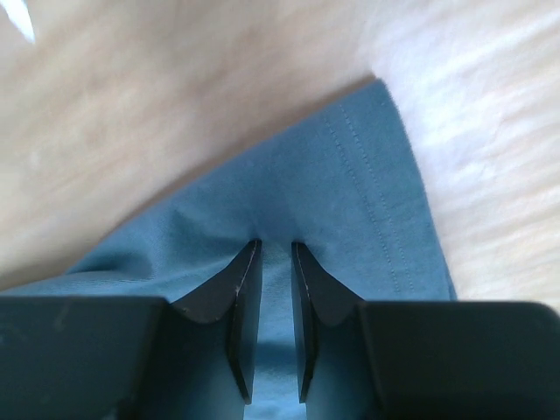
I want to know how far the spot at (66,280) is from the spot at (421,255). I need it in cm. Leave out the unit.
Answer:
16.1
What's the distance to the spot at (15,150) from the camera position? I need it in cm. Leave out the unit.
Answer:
13.8
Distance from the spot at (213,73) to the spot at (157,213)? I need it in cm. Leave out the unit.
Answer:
6.1
